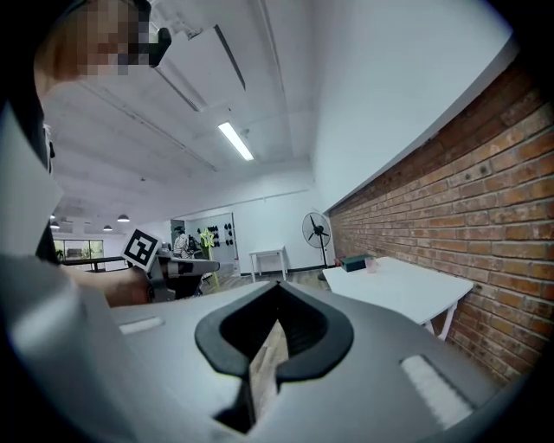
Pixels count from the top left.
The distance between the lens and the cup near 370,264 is 2.4 ft.
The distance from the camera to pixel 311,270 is 10.7 ft.
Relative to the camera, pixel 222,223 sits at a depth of 13.2 ft.
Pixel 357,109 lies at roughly 2.4 ft from the camera.
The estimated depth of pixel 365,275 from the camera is 2.4 ft.
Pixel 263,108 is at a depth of 6.2 ft.
